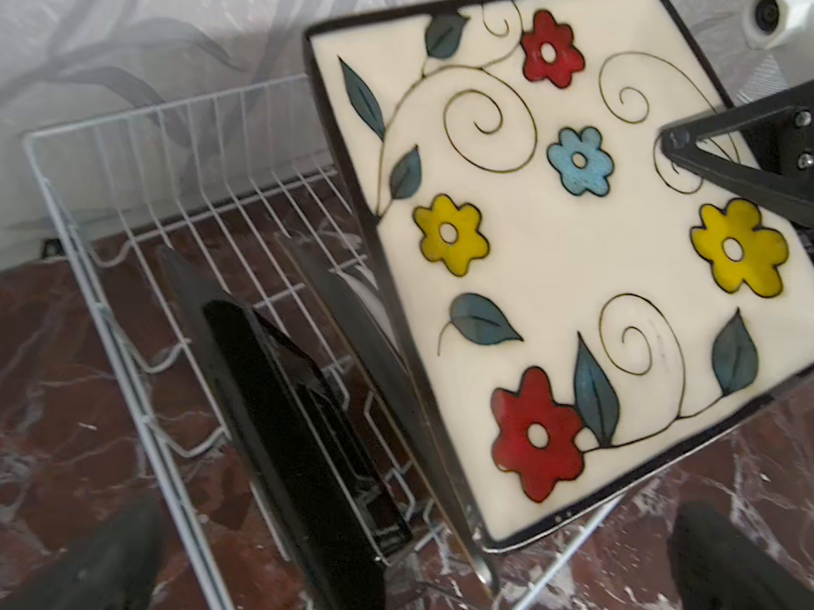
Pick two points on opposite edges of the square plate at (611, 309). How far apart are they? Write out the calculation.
Real span ≈ 21.2 cm
Edges: (429, 4), (681, 456)
Span in the image = sqrt((681 - 429)^2 + (456 - 4)^2) = 518 px
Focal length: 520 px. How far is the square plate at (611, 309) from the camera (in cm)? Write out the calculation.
Distance = focal length * real span / span in the image = 520 * 21.2 / 518 = 21.3 cm
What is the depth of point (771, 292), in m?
0.246
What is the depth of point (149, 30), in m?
0.439
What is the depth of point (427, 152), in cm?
22.5
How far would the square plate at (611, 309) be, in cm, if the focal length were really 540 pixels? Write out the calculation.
Distance = focal length * real span / span in the image = 540 * 21.2 / 518 = 22.1 cm
